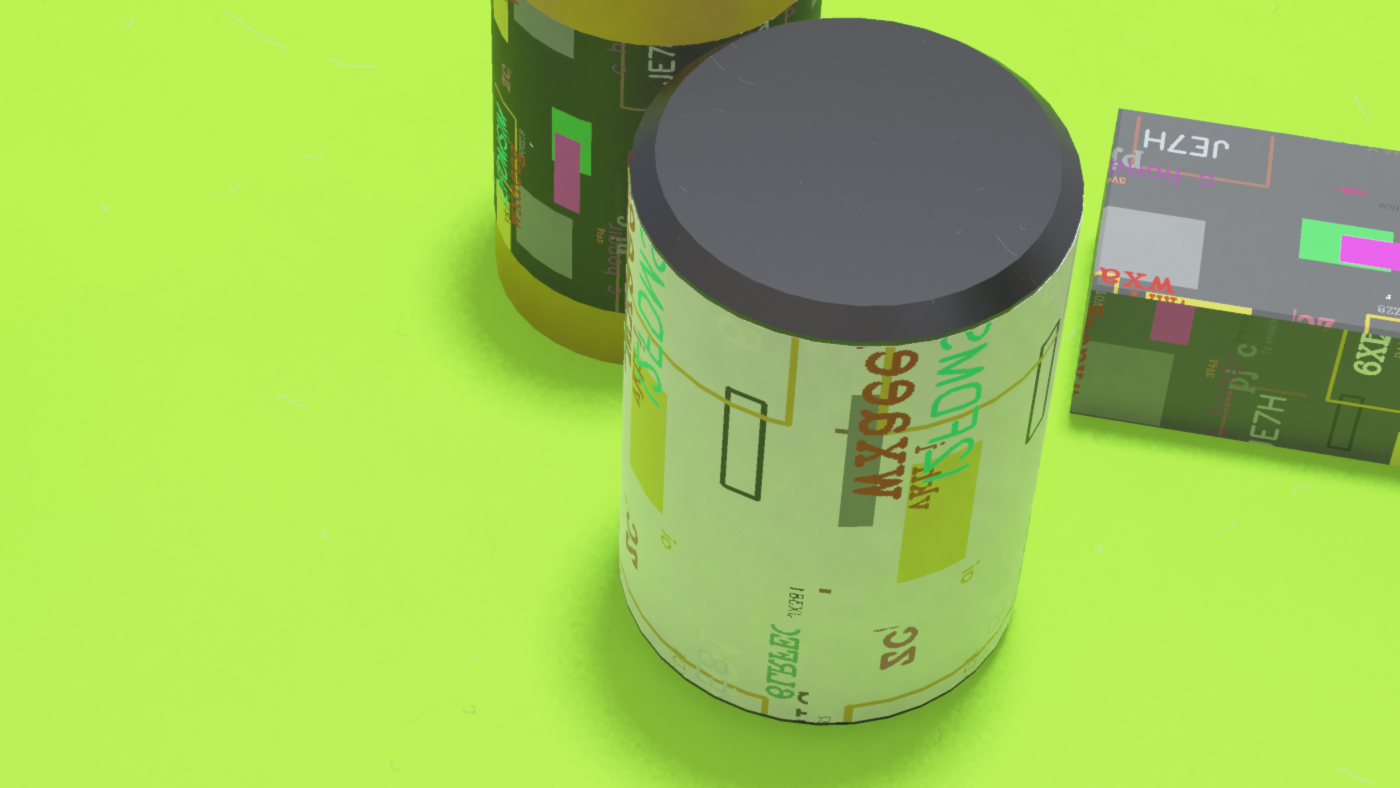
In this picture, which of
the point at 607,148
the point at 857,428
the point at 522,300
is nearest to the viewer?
the point at 857,428

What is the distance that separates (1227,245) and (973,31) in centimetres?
11.2

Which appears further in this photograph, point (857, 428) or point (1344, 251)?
point (1344, 251)

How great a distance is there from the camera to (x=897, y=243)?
1.736 ft

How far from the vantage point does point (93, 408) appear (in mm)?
646

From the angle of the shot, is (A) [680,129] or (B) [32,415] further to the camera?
(B) [32,415]

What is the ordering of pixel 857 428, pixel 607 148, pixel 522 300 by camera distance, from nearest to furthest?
pixel 857 428, pixel 607 148, pixel 522 300

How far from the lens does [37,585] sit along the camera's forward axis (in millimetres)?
617

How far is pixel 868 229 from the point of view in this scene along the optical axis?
0.531 m

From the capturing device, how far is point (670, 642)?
599 millimetres

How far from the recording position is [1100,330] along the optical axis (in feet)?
2.078

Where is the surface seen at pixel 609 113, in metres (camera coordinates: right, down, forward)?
(-0.016, -0.051, 0.607)

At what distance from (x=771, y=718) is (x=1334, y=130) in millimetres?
199

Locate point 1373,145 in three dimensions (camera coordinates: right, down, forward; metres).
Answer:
(0.142, -0.052, 0.705)

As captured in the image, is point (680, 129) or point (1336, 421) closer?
point (680, 129)

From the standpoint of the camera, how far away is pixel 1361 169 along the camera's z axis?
648mm

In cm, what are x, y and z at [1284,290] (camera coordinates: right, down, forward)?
(10.9, -1.9, 62.6)

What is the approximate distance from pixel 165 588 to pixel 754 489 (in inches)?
5.00

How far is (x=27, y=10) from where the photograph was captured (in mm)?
718

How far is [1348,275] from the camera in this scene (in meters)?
0.629

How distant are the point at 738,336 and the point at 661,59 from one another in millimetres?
86

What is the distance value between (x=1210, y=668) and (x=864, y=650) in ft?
0.239

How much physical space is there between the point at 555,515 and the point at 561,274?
48mm
